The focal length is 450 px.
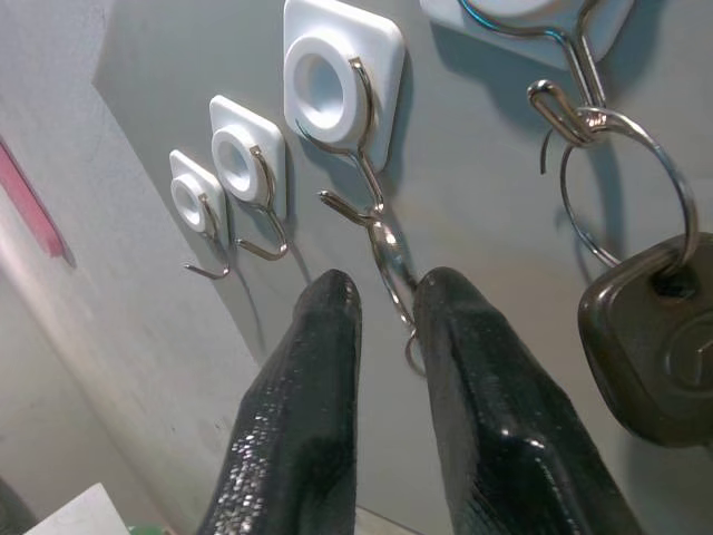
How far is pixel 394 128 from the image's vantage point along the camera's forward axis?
12.0 centimetres

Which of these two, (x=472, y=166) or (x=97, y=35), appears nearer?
(x=472, y=166)

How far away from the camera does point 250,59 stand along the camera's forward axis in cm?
14.6

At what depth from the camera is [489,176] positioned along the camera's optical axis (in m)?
0.106

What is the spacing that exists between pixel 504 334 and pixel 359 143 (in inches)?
2.75

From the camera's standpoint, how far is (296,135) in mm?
147

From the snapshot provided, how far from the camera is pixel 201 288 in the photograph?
29.1 centimetres

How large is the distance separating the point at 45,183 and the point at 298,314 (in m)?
0.508

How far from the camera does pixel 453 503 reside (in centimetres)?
6.9

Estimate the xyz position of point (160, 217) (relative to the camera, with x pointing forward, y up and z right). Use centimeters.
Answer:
(28.7, 2.8, -12.3)

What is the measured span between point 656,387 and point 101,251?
1.608ft

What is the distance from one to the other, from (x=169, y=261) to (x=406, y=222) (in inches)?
9.29

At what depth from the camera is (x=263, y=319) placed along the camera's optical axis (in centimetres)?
23.7

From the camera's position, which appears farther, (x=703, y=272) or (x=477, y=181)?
(x=477, y=181)

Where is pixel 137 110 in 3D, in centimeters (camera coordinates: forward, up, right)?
(23.3, 7.8, -11.3)

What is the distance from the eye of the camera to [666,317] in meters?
0.076

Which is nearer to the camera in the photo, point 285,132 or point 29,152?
point 285,132
